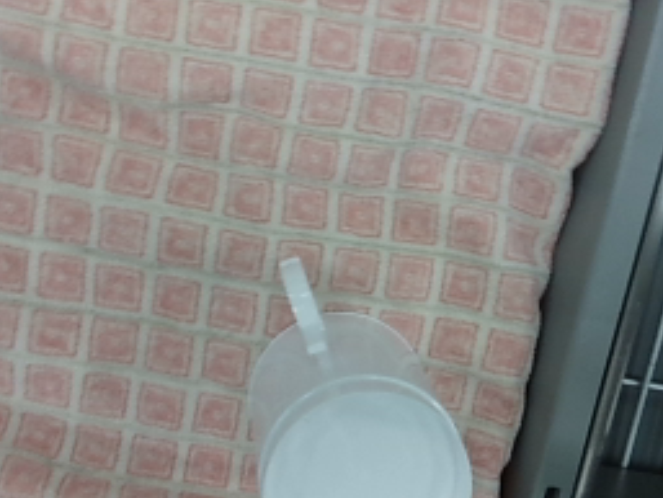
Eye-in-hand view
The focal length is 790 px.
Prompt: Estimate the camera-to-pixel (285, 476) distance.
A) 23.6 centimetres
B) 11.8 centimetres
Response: A

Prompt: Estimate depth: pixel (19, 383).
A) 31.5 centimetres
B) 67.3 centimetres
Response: A

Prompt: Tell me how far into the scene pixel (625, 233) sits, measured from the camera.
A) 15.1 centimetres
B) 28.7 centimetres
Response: B

